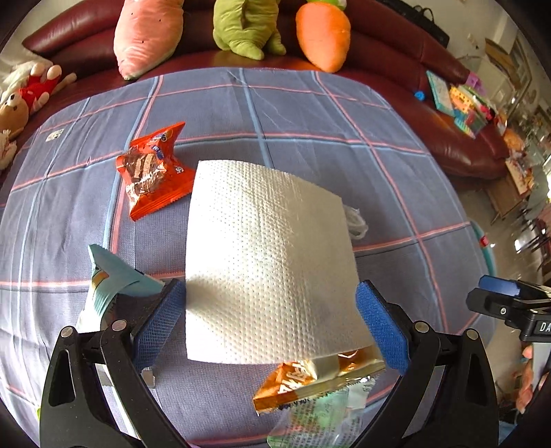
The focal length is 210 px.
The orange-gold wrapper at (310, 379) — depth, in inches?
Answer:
3.4 inches
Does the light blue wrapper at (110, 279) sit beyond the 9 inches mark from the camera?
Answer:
no
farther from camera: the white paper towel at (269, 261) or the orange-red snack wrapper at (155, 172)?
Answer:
the orange-red snack wrapper
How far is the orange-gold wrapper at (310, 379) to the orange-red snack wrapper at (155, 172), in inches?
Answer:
7.5 inches
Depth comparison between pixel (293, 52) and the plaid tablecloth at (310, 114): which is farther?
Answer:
pixel (293, 52)
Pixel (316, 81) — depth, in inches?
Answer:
14.8 inches
